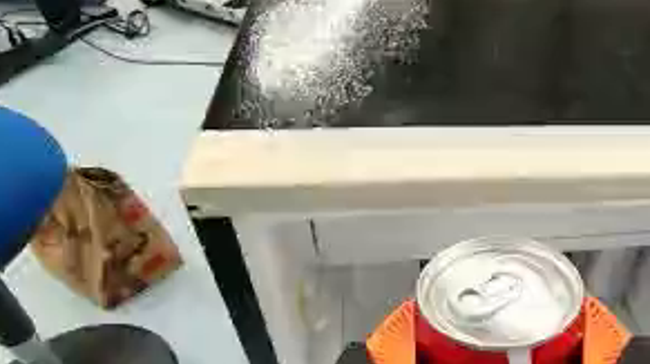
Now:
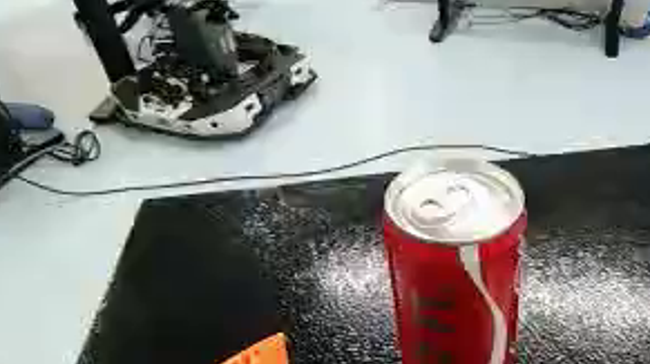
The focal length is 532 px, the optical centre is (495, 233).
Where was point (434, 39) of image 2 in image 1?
out of view
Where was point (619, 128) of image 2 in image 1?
hidden
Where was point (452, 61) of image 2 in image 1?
out of view
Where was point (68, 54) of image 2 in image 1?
out of view
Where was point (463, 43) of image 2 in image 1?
out of view
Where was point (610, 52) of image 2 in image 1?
out of view
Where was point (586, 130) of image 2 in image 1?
hidden
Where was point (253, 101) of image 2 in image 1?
out of view
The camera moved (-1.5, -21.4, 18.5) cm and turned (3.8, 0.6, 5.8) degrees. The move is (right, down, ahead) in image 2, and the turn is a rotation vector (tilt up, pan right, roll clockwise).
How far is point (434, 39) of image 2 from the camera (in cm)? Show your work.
Match in image 1: out of view, so can't triangulate
Estimated depth ~ 263.6 cm
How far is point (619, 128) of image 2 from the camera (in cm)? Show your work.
Match in image 1: hidden, so can't triangulate
Estimated depth ~ 206.7 cm
